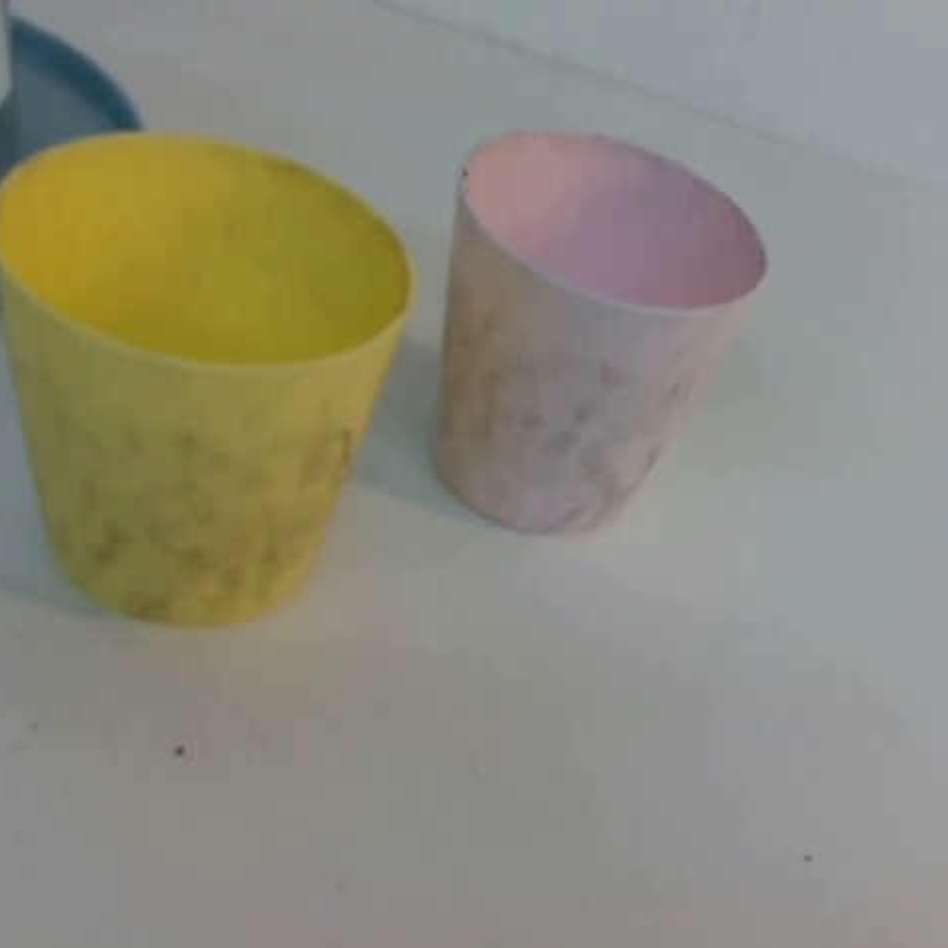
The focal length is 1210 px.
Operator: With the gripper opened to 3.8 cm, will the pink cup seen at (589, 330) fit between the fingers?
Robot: no
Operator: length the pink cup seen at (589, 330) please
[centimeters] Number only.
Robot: 12.1
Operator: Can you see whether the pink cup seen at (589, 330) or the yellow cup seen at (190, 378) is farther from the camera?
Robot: pink cup
